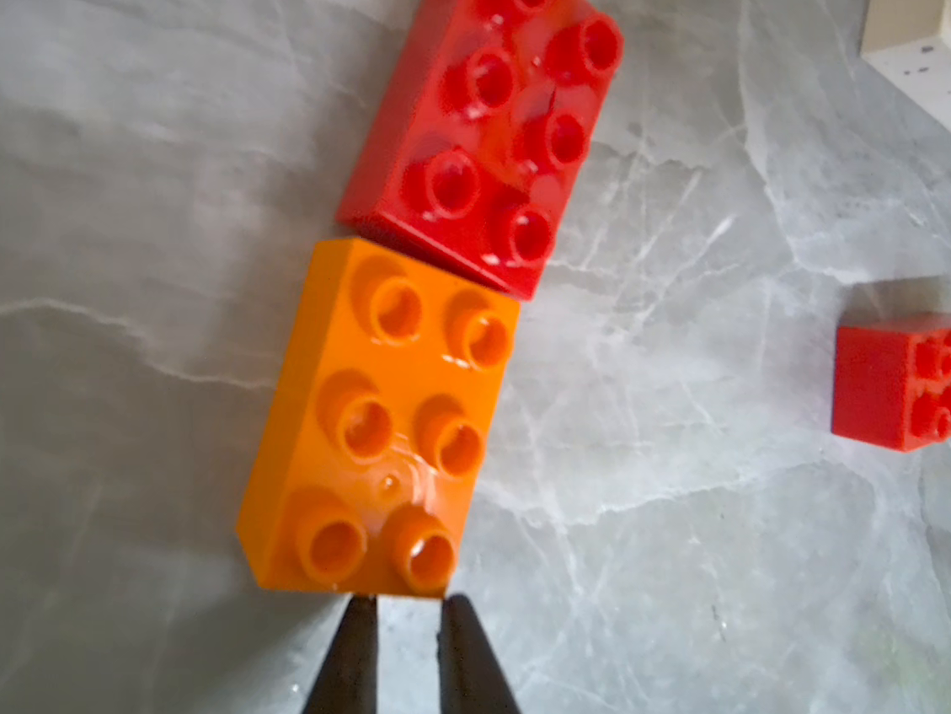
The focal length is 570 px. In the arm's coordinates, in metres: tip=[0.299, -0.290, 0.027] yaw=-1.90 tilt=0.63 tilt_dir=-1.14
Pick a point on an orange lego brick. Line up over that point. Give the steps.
Orange lego brick: pixel (372, 448)
Where the gripper would land: (369, 590)
Error right in the picture ≈ -0.009 m
Error up in the picture ≈ 0.033 m
Picture right, in the arm's axes = (cos(yaw), sin(yaw)) = (cos(-1.90), sin(-1.90)) = (-0.323, -0.946)
Picture up, in the arm's axes = (-sin(yaw), cos(yaw)) = (0.946, -0.323)
Move = error right * picture right + error up * picture up = -0.009 * (-0.323, -0.946) + 0.033 * (0.946, -0.323) = (0.034, -0.002) m
Goal = tip + move = (0.299, -0.290) + (0.034, -0.002) = (0.333, -0.292) m
Distance to move = sqrt(0.034^2 + (-0.002)^2) = 0.034 m
Already lined up (within 0.02 m)? 0.034 >= 0.02, so no
